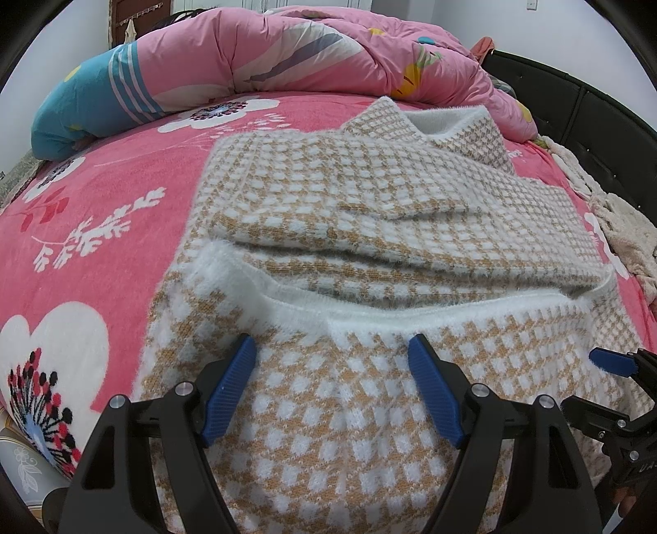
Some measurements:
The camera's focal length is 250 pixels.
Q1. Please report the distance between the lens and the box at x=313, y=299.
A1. can't see any box

